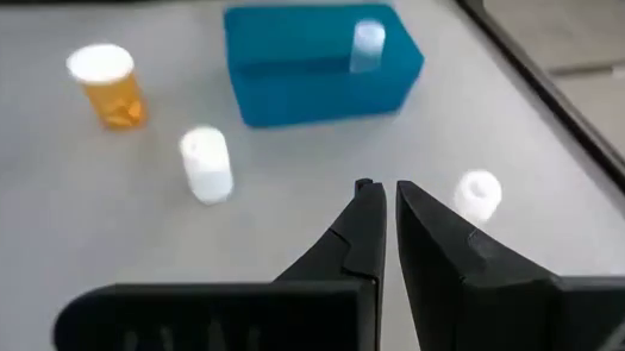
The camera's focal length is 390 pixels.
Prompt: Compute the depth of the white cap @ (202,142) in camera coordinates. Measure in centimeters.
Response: 28.7

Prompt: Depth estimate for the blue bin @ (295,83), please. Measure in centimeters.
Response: 36.0

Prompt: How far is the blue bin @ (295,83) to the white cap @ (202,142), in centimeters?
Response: 10.7

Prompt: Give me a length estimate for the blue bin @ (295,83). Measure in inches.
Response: 7.4

